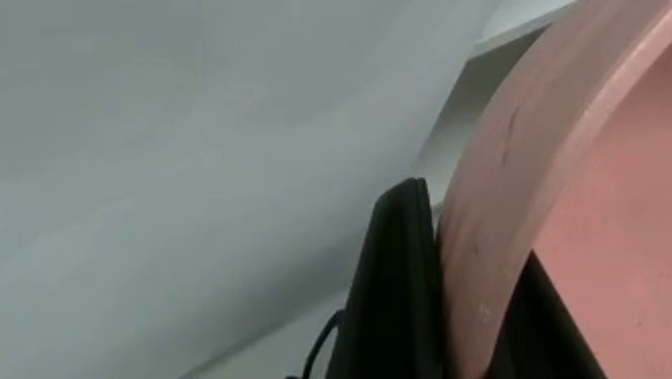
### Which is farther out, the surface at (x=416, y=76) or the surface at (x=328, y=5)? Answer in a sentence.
Given the surface at (x=416, y=76) and the surface at (x=328, y=5), the farther one from the lens is the surface at (x=416, y=76).

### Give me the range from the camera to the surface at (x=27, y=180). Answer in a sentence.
The camera is separated from the surface at (x=27, y=180) by 0.252 m.

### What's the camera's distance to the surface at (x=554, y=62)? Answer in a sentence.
The camera is separated from the surface at (x=554, y=62) by 0.089 m.

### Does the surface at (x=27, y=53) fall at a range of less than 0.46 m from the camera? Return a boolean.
True

